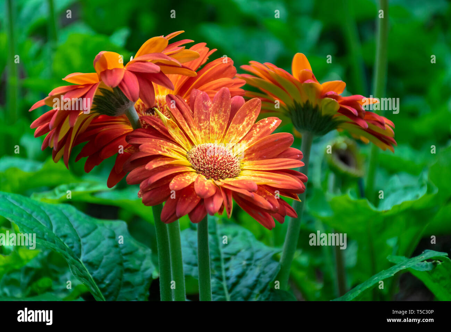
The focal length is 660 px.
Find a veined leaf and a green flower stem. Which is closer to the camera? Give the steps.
Veined leaf: pixel (233, 263), depth ≈ 42.0 cm
Green flower stem: pixel (295, 221), depth ≈ 36.1 cm
Compare the depths: 36.1 < 42.0
Answer: green flower stem
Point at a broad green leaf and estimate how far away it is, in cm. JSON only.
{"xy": [380, 221], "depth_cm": 46.5}
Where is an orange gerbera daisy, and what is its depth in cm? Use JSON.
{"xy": [214, 159], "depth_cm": 32.0}
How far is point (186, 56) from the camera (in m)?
0.311
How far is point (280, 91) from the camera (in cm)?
35.2
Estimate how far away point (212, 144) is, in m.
0.328
